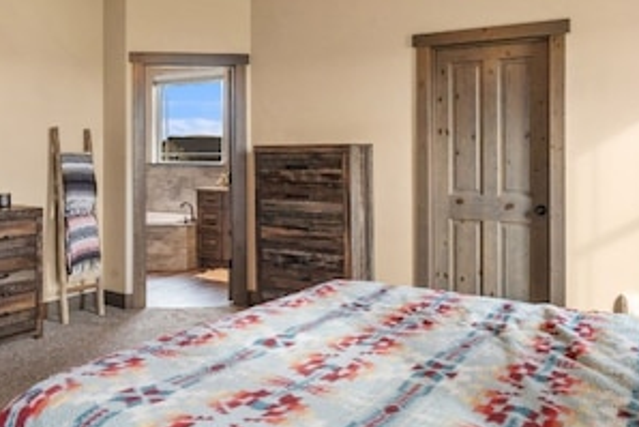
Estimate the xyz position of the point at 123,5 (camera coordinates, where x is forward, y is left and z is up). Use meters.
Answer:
(5.31, 1.57, 1.65)

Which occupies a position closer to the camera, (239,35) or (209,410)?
(209,410)

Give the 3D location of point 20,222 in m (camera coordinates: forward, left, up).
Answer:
(4.38, 2.01, -0.06)

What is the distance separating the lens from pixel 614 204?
4.45 m

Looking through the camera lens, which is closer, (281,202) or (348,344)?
(348,344)

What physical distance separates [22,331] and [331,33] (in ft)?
10.3

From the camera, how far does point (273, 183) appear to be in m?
5.18

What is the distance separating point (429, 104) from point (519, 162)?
2.38 feet

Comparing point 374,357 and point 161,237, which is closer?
point 374,357

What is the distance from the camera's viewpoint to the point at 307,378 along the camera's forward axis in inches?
70.8

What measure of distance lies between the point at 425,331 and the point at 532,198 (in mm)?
2644

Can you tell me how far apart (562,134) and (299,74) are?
6.46ft

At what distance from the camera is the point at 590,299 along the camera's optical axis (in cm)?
454

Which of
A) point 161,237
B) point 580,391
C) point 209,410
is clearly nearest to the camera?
point 209,410

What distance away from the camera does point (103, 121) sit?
5511mm

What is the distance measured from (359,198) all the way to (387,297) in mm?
2221

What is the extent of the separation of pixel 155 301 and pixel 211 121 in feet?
11.0

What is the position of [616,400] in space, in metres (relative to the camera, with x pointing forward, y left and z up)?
(1.75, -0.69, -0.44)

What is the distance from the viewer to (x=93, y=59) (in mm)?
5420

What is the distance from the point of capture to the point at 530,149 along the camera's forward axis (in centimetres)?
472

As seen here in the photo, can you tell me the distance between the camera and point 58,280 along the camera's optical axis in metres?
5.15

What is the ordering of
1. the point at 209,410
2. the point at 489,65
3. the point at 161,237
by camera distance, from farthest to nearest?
1. the point at 161,237
2. the point at 489,65
3. the point at 209,410

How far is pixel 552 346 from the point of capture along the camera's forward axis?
7.25ft
